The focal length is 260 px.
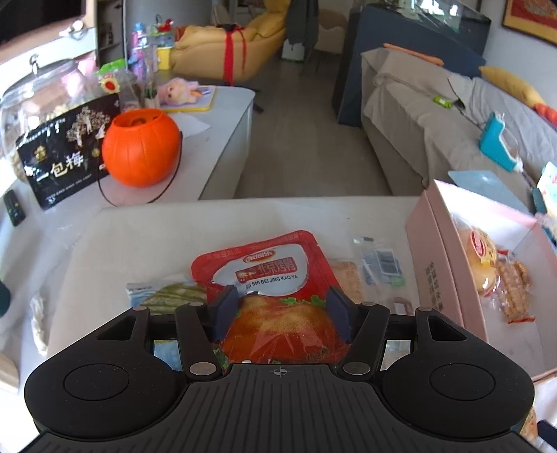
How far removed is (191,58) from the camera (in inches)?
47.68

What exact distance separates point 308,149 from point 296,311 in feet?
4.466

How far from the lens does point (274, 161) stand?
1280mm

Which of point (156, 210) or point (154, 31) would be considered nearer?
point (156, 210)

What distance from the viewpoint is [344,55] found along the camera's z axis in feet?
5.213

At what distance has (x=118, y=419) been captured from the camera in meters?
0.037

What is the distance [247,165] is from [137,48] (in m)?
2.301

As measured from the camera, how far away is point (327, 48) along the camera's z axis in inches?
89.54

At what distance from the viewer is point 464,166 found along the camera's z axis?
0.641 m

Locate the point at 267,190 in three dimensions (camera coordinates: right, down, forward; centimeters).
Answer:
(-5.2, -16.8, 111.1)

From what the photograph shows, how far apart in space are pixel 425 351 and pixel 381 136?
1392mm

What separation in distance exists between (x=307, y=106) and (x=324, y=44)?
109.8cm

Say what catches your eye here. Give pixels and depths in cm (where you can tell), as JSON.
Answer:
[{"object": "orange pumpkin bucket", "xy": [141, 150], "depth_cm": 36.4}, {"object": "black snack bag", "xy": [66, 153], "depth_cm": 36.2}, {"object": "red roast-duck snack pouch", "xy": [268, 279], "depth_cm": 16.2}, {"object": "glass jar", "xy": [38, 94]}]

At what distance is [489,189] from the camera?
55.5 cm

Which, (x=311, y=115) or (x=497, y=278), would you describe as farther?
(x=311, y=115)

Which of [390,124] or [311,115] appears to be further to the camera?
[311,115]

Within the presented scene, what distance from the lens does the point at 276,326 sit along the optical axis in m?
0.142

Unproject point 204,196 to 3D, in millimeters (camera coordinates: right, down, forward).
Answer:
(-142, -65, 479)
